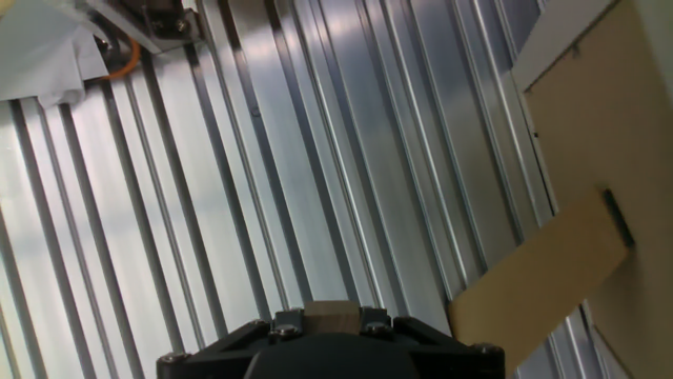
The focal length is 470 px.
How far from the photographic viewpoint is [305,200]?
428 millimetres

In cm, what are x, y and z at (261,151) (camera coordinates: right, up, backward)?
(-7.0, 3.1, -42.7)

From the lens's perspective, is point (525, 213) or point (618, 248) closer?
point (618, 248)

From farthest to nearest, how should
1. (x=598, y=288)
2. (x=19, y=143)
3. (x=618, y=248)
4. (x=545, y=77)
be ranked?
1. (x=19, y=143)
2. (x=598, y=288)
3. (x=545, y=77)
4. (x=618, y=248)

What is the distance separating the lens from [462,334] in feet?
1.332

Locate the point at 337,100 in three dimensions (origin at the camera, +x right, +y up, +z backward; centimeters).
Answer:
(-0.2, 7.7, -43.0)

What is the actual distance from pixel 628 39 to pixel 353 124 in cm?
28.7

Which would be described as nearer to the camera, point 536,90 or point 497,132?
point 536,90

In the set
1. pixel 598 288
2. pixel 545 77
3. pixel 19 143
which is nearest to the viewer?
pixel 545 77

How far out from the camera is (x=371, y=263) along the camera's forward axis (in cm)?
42.9

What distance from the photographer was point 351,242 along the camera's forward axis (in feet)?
1.408

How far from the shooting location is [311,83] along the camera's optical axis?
43.0 centimetres

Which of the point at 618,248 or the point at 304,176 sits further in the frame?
the point at 304,176

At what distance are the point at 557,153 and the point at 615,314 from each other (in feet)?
0.376

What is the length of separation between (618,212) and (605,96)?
0.202 ft

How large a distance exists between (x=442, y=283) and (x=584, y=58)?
0.266 meters

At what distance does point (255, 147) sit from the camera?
42.7 centimetres

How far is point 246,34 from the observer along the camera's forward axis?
428mm

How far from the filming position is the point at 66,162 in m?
0.420

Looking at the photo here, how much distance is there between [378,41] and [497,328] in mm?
262

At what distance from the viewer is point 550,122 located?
0.337 meters

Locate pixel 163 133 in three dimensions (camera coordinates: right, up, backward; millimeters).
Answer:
(-157, 47, -424)

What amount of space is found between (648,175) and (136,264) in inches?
15.35
